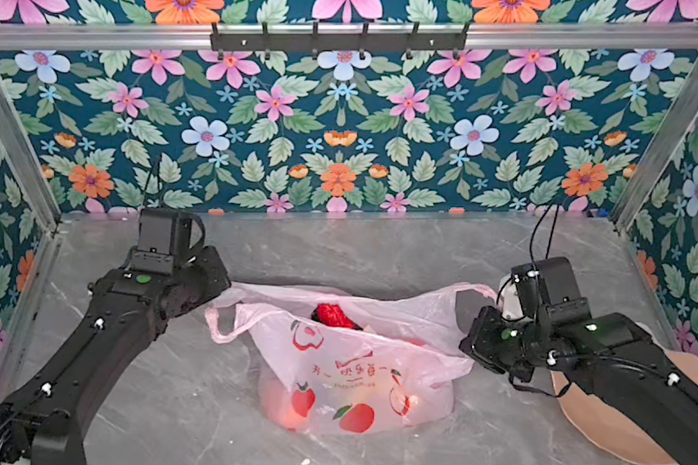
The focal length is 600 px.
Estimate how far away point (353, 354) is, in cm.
84.9
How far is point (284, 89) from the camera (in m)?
1.05
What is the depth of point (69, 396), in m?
0.50
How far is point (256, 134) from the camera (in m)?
1.12
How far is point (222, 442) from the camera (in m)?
0.93
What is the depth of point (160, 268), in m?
0.70
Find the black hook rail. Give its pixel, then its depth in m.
(315, 41), 0.939 m
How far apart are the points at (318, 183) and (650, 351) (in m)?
0.75
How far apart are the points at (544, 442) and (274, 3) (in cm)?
79.7
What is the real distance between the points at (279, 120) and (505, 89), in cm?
40.3
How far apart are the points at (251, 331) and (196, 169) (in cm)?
48.0
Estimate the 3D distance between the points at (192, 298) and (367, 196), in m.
0.55
